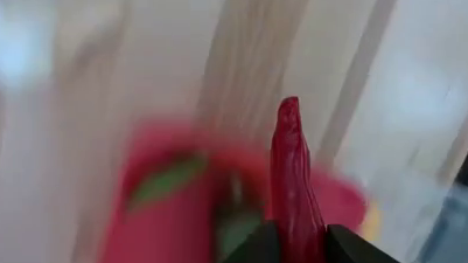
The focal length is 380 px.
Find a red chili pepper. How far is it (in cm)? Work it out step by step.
Position in the image: (300, 225)
Edges: (277, 228), (323, 222)
Size in the image = √((323 - 277)² + (228 - 222)²) = 46 px
Real size ≈ 1.3 cm
Distance = focal length × real size / size in the image = 380 × 1.3 / 46 = 10.7 cm
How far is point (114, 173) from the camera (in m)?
0.21
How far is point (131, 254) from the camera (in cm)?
23.4
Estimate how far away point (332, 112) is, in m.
0.25
